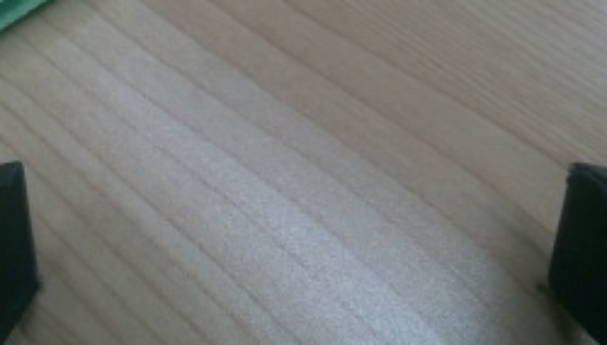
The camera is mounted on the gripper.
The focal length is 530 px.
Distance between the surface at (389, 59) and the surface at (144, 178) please 2.3 in
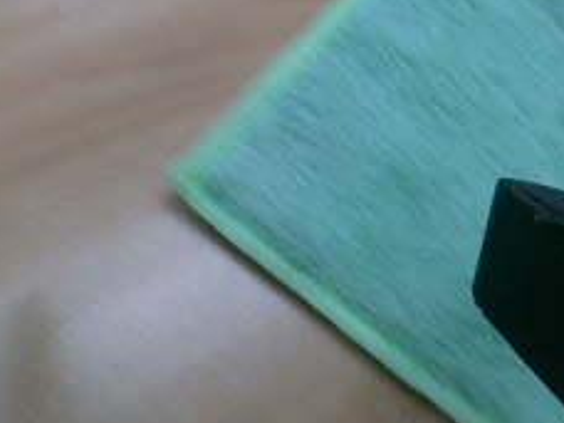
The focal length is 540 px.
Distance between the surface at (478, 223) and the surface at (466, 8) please 2.8 in
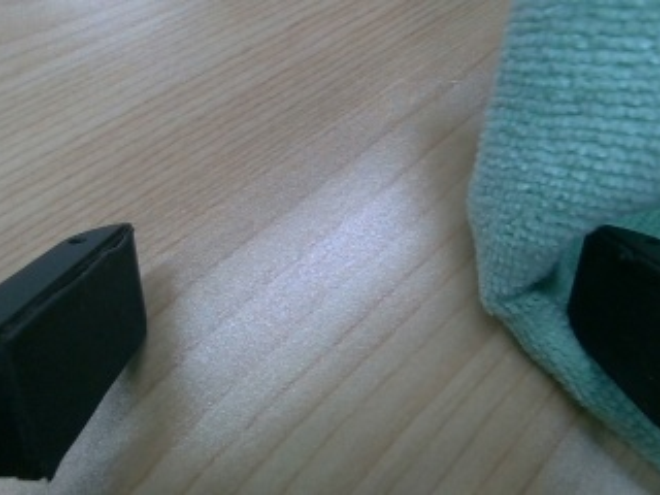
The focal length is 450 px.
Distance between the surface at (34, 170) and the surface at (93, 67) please 1.3 in
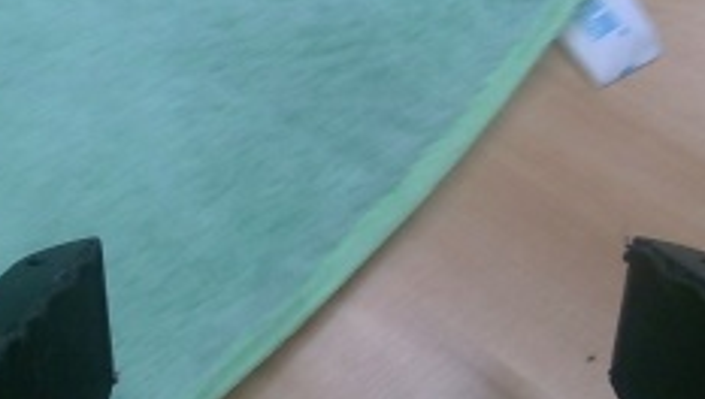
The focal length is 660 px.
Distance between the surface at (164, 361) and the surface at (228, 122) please 2.3 in
